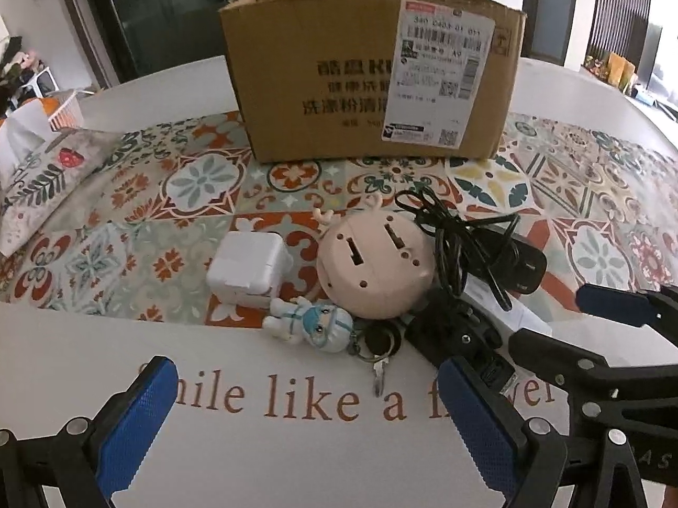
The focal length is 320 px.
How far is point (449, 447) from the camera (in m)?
0.146
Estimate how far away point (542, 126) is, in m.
0.306
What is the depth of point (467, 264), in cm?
16.4
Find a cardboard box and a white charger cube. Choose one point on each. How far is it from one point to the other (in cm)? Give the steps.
Cardboard box: at (312, 56), depth ≈ 20.0 cm
White charger cube: at (252, 263), depth ≈ 19.5 cm
Gap across the image ≈ 15.8 cm
Depth gap = 20.0 - 19.5 = 0.5 cm
Straight-line distance = √(gap across the image² + depth gap²) = √(15.8² + 0.5²) = 15.8 cm
